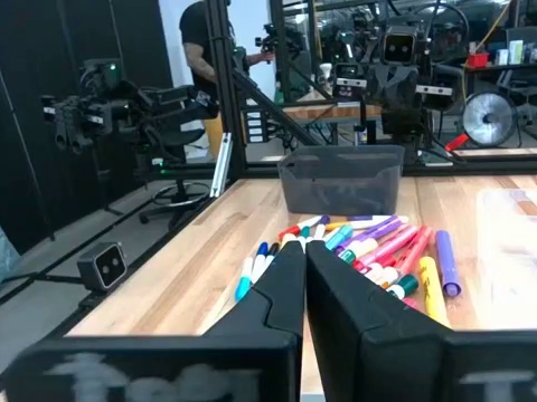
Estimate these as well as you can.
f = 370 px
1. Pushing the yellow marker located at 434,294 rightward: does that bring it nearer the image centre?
No
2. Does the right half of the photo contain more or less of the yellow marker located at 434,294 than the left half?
More
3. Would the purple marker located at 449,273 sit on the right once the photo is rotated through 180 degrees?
No
